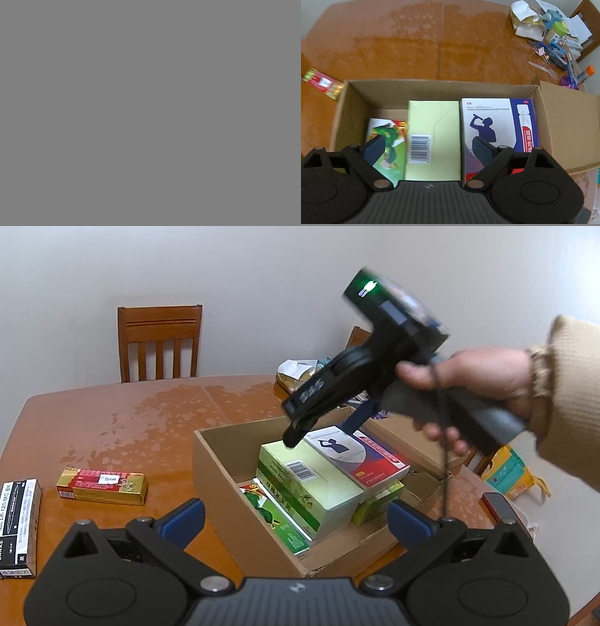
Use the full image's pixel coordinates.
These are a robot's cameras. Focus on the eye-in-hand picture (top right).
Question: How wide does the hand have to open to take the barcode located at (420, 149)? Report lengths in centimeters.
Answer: Somewhere near 2.4 cm.

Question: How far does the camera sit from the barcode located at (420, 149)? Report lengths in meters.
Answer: Looks like 0.181 m.

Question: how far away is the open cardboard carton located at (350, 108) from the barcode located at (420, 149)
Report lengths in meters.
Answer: 0.108 m or so.

